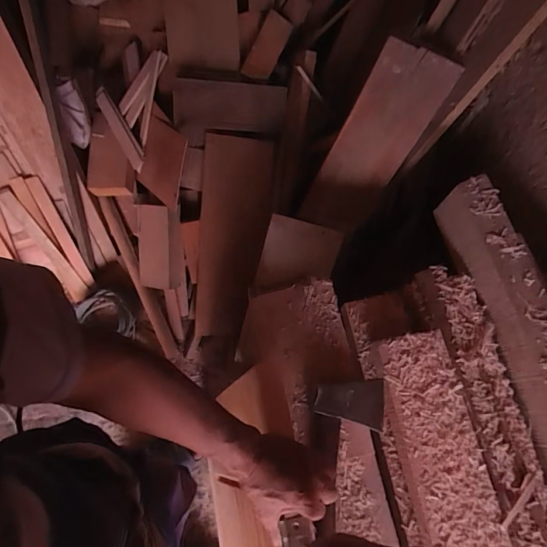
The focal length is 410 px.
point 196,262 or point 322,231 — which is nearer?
point 322,231

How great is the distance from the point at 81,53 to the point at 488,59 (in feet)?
3.572

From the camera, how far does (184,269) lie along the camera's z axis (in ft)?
4.104

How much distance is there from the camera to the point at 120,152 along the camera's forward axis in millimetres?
1195

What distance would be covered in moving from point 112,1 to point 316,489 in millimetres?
1225

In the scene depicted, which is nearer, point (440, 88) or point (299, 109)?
point (440, 88)

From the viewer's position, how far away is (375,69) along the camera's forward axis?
2.663 feet

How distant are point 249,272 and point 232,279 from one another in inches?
2.24

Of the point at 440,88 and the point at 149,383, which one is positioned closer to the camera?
the point at 149,383

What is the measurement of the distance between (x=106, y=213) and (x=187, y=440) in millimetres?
1011

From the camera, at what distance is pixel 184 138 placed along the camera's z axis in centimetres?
105.6

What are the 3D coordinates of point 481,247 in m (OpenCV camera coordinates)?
(0.377, -0.047, 0.777)

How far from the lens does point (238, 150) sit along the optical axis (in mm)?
1139

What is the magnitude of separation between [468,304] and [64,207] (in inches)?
42.24

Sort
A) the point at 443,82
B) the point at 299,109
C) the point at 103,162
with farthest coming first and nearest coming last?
the point at 103,162 → the point at 299,109 → the point at 443,82

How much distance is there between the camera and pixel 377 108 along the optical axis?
87.0cm

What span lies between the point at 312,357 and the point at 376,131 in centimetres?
52.0

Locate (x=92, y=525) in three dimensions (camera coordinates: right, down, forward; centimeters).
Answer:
(-14.1, 19.5, 30.5)

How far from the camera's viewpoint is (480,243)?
0.776 m

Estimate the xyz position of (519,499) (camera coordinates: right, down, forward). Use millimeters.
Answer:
(376, 348, 642)

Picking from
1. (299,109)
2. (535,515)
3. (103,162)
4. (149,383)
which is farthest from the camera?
(103,162)

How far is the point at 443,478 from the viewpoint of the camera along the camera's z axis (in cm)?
64.0

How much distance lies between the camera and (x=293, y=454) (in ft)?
1.671
